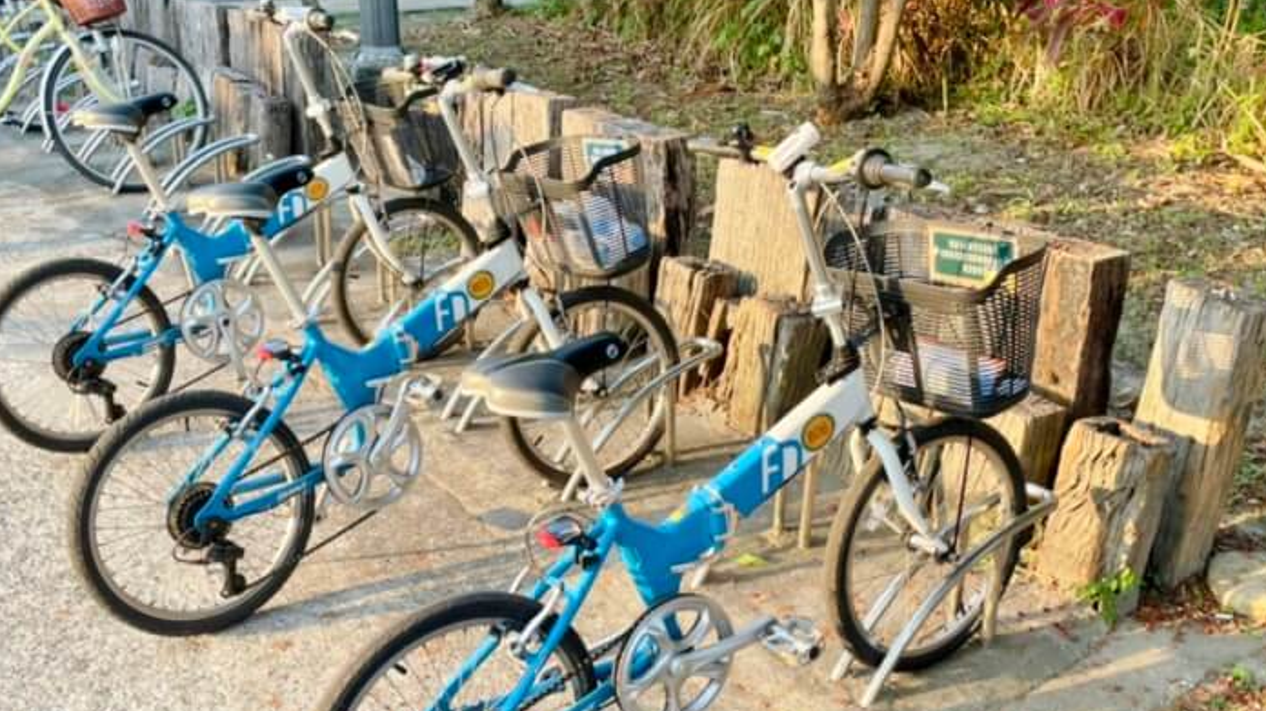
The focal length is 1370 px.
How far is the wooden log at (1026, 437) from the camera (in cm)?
349.8
